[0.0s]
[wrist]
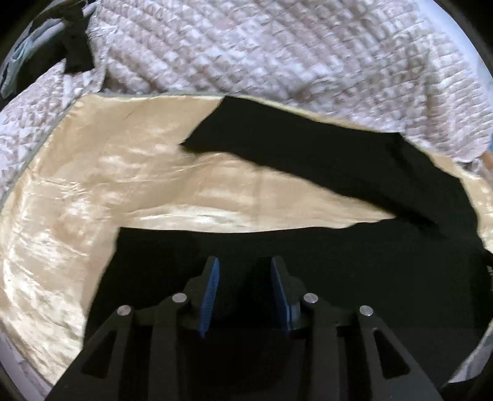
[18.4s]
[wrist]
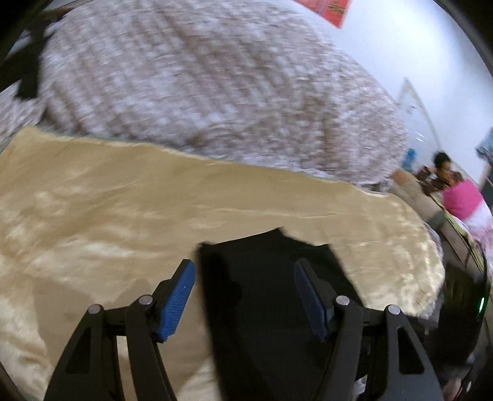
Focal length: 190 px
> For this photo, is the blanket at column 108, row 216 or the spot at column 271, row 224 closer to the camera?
the blanket at column 108, row 216
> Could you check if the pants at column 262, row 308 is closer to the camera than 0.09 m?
no
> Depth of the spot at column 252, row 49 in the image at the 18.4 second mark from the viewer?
0.315 m
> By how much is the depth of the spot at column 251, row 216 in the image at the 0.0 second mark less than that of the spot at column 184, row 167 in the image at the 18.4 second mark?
0.193 m
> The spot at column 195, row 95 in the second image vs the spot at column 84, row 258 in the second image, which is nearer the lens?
the spot at column 84, row 258 in the second image
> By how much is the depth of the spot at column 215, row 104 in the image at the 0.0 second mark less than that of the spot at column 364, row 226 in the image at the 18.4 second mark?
0.115 m
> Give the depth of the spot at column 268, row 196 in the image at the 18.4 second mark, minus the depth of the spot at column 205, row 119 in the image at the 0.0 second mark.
0.104 m
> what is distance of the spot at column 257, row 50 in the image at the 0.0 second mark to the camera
0.272 m
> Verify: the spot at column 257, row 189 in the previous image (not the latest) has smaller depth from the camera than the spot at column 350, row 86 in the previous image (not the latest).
yes
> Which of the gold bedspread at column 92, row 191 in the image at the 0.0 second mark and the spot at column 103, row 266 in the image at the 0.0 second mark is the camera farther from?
the gold bedspread at column 92, row 191 in the image at the 0.0 second mark
